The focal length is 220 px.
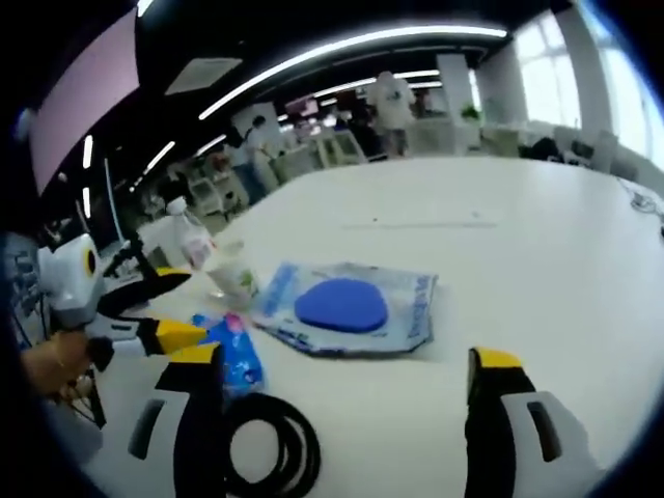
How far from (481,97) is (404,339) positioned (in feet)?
19.506

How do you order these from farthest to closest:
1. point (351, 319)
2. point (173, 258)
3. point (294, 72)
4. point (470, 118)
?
point (294, 72) > point (470, 118) > point (173, 258) > point (351, 319)

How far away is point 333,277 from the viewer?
0.288m

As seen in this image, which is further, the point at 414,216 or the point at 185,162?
the point at 185,162

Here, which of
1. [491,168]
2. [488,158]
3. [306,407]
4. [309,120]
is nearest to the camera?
[306,407]

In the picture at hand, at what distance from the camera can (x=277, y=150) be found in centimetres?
316.0

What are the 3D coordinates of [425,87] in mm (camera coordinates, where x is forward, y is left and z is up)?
(3939, -2039, 4012)

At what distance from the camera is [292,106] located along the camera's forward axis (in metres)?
2.851

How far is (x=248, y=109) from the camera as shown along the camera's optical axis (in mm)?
4380

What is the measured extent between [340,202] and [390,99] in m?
2.122

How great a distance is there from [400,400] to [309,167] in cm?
325.4

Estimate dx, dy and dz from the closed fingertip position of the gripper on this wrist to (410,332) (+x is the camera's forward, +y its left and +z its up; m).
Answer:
(0.061, -0.052, -0.019)

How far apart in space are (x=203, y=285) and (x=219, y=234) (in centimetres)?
28.9

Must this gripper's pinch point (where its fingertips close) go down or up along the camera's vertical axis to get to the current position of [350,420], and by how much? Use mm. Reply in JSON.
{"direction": "down", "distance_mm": 84}

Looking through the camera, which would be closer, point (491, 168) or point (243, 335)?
point (243, 335)

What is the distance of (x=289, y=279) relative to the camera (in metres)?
0.299

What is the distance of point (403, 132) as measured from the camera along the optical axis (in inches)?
80.33

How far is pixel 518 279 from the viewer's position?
8.29 inches

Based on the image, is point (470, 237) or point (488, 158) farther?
point (488, 158)

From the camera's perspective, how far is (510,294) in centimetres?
19.9

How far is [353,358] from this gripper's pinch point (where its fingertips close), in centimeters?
8.3

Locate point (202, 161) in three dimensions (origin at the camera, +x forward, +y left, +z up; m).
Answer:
(4.590, 3.674, 2.411)

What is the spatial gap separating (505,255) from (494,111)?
17.834 feet

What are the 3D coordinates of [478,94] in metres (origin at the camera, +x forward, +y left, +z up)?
(3.432, -3.249, 3.748)

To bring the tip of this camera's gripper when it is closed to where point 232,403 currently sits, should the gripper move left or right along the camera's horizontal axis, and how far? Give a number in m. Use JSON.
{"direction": "left", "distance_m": 0.115}

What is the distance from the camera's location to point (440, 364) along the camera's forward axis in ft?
0.542

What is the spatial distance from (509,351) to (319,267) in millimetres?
262
